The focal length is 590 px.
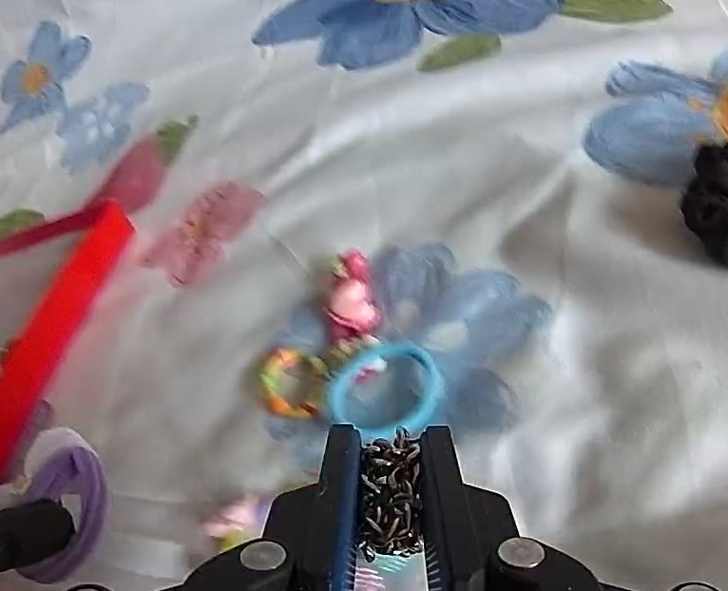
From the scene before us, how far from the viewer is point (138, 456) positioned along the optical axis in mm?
226

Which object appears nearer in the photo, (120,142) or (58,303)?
(58,303)

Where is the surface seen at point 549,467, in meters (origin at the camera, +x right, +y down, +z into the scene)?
(0.056, 0.053, 0.167)

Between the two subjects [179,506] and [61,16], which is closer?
[179,506]

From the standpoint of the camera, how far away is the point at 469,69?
33.2cm

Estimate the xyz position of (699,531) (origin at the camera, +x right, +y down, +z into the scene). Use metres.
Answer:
(0.092, 0.065, 0.132)

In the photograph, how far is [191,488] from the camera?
206mm

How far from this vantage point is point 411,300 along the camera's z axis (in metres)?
0.24

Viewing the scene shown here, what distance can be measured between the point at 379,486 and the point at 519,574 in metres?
0.05

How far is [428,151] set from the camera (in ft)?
0.95

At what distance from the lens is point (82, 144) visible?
1.637 ft

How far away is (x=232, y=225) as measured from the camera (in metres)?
0.32

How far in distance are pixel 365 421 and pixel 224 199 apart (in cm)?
18.8

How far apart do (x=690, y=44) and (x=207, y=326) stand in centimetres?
31.8

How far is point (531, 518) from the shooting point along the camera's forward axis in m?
0.16

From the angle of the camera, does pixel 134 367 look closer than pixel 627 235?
No

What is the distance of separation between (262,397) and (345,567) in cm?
15.5

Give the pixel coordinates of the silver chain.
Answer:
(391, 490)
